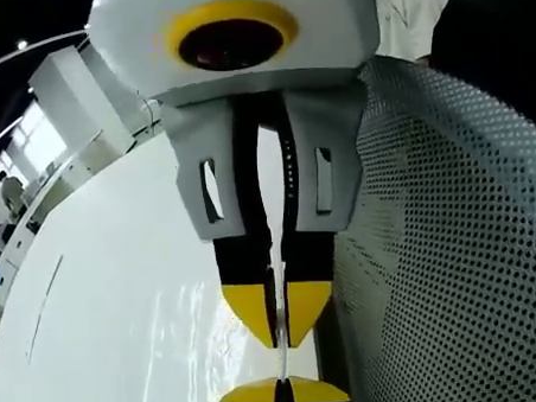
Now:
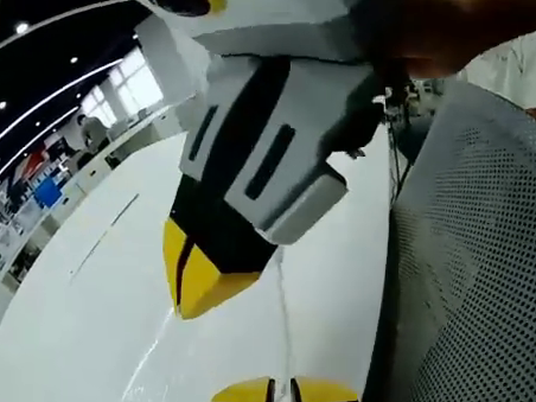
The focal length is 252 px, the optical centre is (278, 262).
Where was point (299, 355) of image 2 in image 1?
[249, 366]
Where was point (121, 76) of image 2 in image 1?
[23, 135]
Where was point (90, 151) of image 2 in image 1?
[12, 221]
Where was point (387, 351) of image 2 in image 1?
[332, 335]
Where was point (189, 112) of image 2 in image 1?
[95, 155]
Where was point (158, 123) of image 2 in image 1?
[67, 175]
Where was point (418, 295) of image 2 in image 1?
[344, 273]
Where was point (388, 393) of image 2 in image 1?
[348, 374]
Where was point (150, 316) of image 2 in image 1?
[107, 373]
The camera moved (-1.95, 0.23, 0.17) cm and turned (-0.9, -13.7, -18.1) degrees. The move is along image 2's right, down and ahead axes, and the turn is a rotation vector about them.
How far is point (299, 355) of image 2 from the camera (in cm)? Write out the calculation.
Same point in image 1: (249, 366)
Lens distortion: too large to triangulate
Depth ≈ 19.6 cm
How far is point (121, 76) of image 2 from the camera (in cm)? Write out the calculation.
Same point in image 1: (23, 135)
Lens distortion: too large to triangulate
Depth ≈ 321.4 cm
